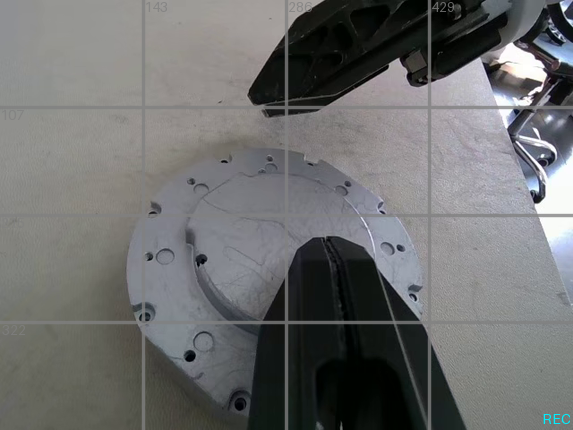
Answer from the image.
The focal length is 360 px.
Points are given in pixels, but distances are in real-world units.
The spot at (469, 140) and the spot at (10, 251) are 27.6 centimetres apart.
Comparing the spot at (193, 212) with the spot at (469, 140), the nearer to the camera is the spot at (193, 212).
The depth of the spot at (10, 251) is 13.7 centimetres.
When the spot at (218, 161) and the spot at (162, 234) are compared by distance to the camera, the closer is the spot at (162, 234).
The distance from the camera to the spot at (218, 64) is 24.0 centimetres.
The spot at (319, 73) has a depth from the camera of 12.6 centimetres.
